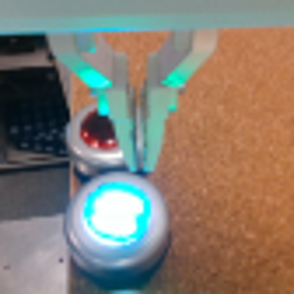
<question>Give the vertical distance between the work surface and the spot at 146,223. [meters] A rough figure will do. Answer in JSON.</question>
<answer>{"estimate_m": 0.04}</answer>
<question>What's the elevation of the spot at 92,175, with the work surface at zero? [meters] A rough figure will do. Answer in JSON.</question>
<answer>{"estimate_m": 0.02}</answer>
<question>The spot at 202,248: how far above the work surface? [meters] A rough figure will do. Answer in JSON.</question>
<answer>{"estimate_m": 0.00}</answer>
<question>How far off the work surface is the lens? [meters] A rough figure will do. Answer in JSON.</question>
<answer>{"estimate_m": 0.25}</answer>
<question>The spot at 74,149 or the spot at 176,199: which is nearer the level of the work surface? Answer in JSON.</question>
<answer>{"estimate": "spot at 176,199"}</answer>
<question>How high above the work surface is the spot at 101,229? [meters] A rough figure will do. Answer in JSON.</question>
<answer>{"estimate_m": 0.04}</answer>
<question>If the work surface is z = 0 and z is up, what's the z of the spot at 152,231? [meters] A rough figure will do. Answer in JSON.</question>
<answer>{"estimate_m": 0.04}</answer>
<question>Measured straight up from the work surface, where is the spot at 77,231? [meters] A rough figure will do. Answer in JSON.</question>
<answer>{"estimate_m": 0.04}</answer>
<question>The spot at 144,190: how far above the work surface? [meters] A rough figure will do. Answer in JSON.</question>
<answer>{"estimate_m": 0.04}</answer>
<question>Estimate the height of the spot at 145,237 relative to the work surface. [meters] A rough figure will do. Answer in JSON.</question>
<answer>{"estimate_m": 0.04}</answer>
